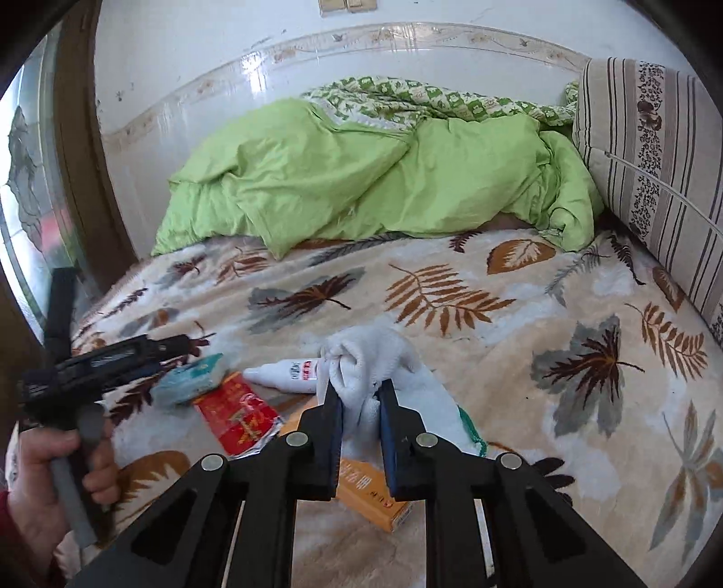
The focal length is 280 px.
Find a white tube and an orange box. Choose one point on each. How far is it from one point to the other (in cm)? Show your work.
White tube: at (287, 374), depth: about 22.1 cm
Orange box: at (362, 489), depth: about 13.4 cm
Gap in the image plane: about 7.7 cm
Depth gap = 22.1 - 13.4 = 8.7 cm
Straight-line distance = sqrt(gap in the image plane^2 + depth gap^2) = sqrt(7.7^2 + 8.7^2) = 11.6 cm
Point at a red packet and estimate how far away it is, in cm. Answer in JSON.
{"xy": [242, 421], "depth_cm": 19.3}
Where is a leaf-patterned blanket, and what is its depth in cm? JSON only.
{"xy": [581, 362], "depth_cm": 19.8}
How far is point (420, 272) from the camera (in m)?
0.375
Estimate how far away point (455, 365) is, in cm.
23.2
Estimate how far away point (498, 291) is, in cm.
31.1
